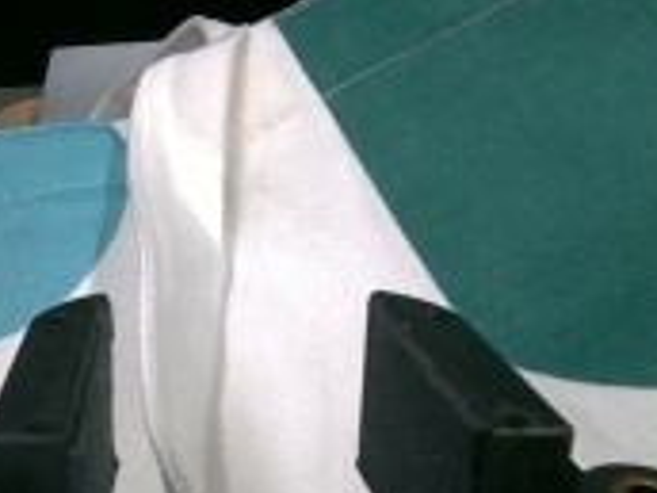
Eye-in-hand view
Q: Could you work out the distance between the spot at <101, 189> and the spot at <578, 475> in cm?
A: ~16.7 cm
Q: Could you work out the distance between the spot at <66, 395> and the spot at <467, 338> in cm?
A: ~4.4 cm
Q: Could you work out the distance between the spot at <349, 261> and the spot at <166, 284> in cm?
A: ~4.3 cm
